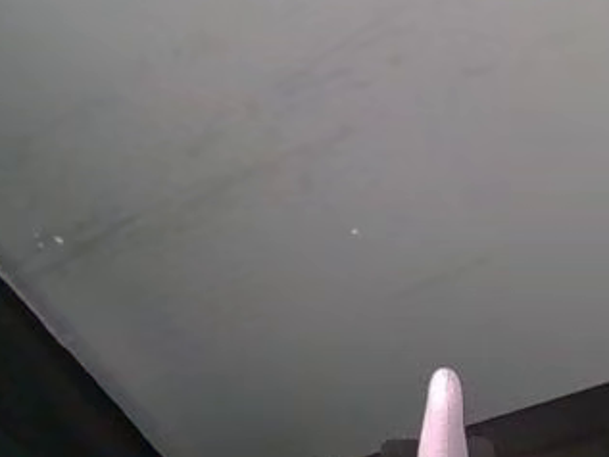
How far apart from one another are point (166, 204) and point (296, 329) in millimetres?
202

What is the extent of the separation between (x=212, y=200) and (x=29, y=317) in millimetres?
280

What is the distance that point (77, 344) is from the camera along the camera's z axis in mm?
974

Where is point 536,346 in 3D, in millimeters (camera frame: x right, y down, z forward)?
(252, 128, 806)

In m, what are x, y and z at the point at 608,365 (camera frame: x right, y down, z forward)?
(0.327, 0.149, 0.796)

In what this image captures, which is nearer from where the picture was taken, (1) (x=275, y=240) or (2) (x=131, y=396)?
(1) (x=275, y=240)

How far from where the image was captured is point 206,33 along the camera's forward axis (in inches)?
28.53

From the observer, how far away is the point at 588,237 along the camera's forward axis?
72.6 cm

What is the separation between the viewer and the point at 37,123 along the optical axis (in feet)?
2.712

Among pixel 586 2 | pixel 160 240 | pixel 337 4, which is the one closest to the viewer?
pixel 586 2

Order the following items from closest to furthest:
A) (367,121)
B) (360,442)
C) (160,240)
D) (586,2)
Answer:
(586,2) < (367,121) < (160,240) < (360,442)

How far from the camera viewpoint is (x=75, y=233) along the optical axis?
0.888 m

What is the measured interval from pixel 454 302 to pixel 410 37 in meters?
0.291

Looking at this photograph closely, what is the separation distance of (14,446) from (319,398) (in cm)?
36.1

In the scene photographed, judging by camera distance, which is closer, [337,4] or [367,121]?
[337,4]

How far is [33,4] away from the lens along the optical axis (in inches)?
29.77

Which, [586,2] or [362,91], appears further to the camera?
[362,91]

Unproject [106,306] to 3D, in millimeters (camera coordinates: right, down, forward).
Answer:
(-232, 91, 931)

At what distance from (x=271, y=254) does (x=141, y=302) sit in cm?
18.4

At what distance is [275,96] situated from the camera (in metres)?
0.738

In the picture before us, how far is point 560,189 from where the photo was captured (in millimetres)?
709

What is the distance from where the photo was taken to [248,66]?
73.0 centimetres

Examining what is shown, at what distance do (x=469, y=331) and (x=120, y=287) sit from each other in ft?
1.328
